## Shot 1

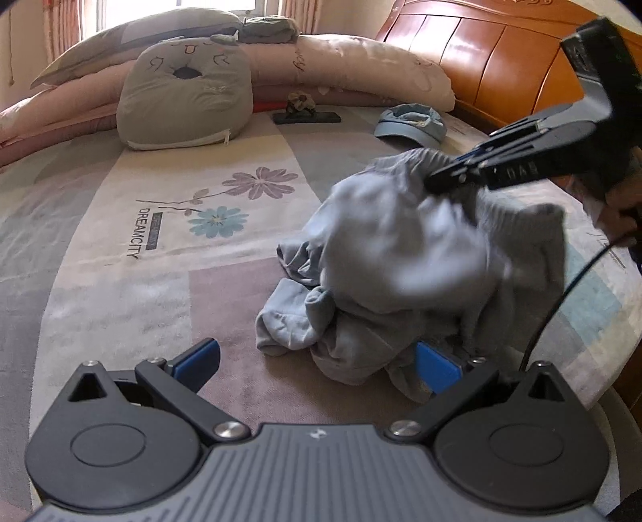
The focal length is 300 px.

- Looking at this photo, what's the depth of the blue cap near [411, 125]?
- around 597 millimeters
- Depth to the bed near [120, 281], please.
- around 259 millimeters
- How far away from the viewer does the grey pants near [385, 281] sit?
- around 161 millimeters
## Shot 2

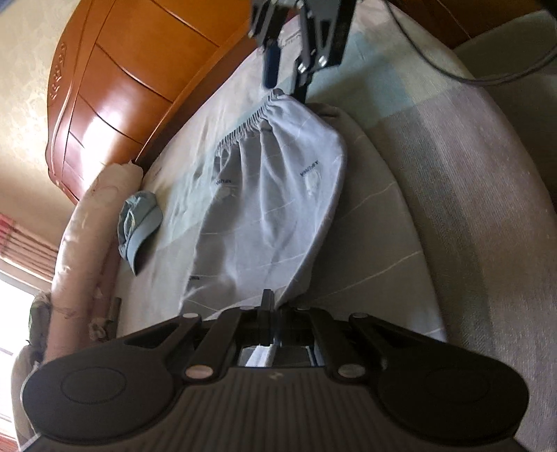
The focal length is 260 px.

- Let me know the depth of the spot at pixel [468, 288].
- around 97 millimeters
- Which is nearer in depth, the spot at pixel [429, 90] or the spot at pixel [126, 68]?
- the spot at pixel [429, 90]
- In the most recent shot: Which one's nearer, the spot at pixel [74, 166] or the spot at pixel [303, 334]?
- the spot at pixel [303, 334]
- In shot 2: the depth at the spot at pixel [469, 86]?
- around 120 millimeters
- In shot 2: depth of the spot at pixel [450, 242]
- around 111 millimeters
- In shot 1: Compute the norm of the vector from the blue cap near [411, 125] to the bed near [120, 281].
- around 634 millimeters
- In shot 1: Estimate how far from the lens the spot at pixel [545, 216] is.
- around 128 millimeters
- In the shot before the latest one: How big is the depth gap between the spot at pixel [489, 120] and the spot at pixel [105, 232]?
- around 498 millimeters
